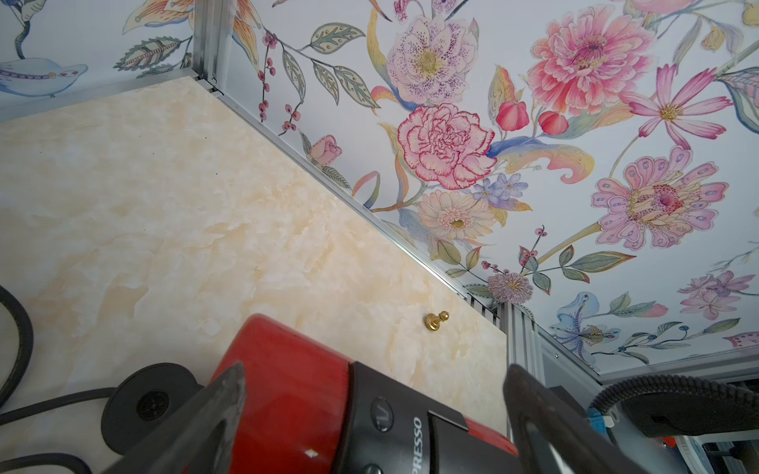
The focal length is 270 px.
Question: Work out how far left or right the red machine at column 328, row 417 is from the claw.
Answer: In the left-right direction, the red machine at column 328, row 417 is displaced from the claw by 0.8in left.

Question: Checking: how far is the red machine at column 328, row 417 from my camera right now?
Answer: From where the picture was taken, the red machine at column 328, row 417 is about 4.4in away.

